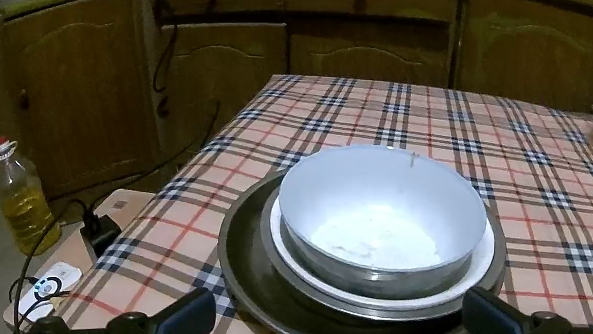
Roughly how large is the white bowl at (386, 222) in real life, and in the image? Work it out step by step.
Actual size ≈ 12.1 cm
Edge pixels: (281, 206), (482, 237)
Size in the image = √((482 - 281)² + (237 - 206)²) = 203 px
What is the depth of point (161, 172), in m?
1.09
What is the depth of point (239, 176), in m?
0.38
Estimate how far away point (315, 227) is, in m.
0.27
